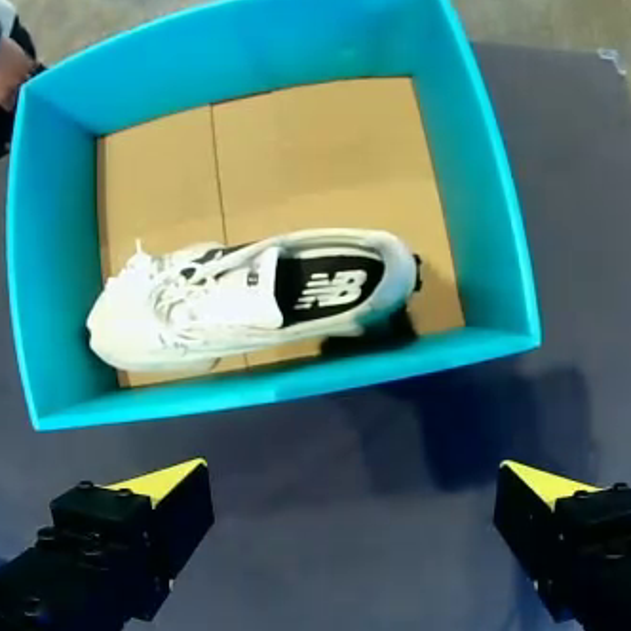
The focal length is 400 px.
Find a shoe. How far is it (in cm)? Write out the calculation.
Pixel: (191, 306)
Opposite edges: (247, 245), (257, 349)
Apparent size = sqrt((257 - 247)**2 + (349 - 245)**2) = 104 px
True size ~ 7.2 cm
Distance from the camera = focal length * true size / apparent size = 400 * 7.2 / 104 = 27.7 cm
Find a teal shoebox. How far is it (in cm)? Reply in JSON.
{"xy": [343, 27], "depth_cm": 27.6}
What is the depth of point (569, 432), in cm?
38.5
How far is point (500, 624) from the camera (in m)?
0.388
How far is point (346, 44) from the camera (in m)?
0.301
